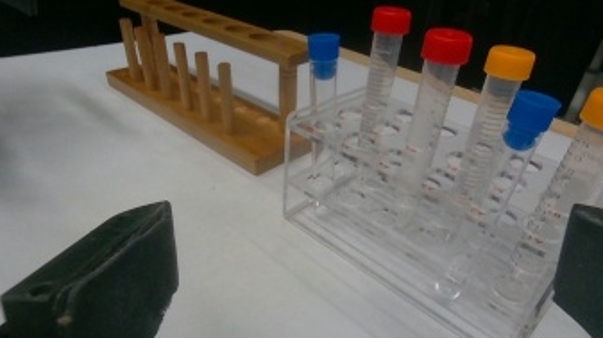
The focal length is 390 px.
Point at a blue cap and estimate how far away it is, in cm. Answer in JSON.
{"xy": [535, 108], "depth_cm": 14.0}
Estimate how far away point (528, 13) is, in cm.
188.0
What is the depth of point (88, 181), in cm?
27.6
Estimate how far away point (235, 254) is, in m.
0.23
